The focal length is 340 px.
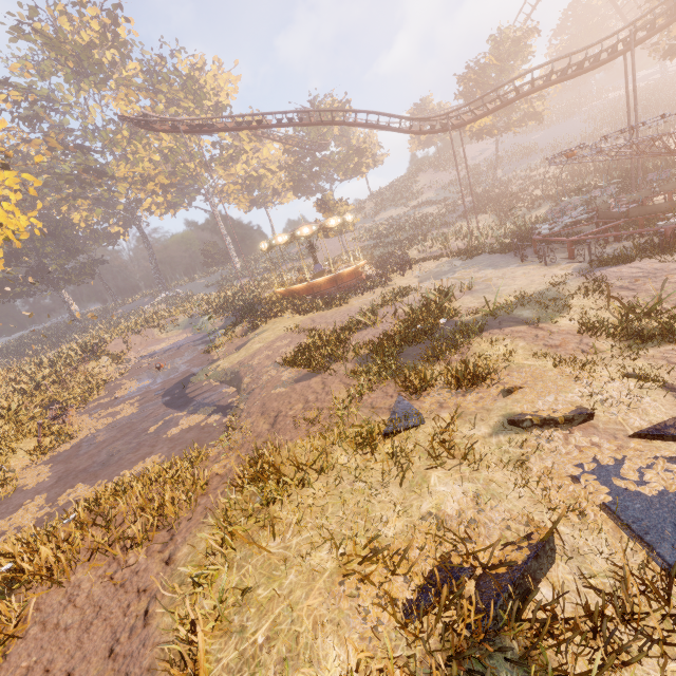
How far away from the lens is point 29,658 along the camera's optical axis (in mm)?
4238

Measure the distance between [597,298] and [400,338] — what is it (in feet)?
17.7

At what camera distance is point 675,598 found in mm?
3020

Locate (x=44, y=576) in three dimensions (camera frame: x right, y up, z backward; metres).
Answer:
(-4.32, -3.51, -4.98)

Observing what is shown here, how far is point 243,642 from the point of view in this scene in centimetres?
313

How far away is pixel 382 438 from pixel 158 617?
148 inches

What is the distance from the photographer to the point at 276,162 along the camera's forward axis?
58438mm

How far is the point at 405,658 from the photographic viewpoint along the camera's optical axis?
111 inches

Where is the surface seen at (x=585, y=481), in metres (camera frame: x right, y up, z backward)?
(3.19, -1.84, -4.36)

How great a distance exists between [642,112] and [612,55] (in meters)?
35.7

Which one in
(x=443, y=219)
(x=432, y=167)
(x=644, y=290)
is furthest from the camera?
(x=432, y=167)

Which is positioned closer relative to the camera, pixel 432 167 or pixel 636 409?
pixel 636 409

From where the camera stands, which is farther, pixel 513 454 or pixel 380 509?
pixel 513 454

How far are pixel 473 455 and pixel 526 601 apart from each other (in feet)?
6.87

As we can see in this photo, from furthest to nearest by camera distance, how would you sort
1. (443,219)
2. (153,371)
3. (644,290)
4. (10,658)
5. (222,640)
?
(443,219)
(153,371)
(644,290)
(10,658)
(222,640)

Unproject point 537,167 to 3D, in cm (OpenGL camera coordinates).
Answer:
(2596, 2224, -4406)

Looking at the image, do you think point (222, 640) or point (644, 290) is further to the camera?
point (644, 290)

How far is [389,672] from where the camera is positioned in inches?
108

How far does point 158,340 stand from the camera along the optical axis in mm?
32219

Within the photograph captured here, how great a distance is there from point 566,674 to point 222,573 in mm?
3545

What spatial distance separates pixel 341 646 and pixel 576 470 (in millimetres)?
3647

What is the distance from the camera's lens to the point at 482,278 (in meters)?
15.8

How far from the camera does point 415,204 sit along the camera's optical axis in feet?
182
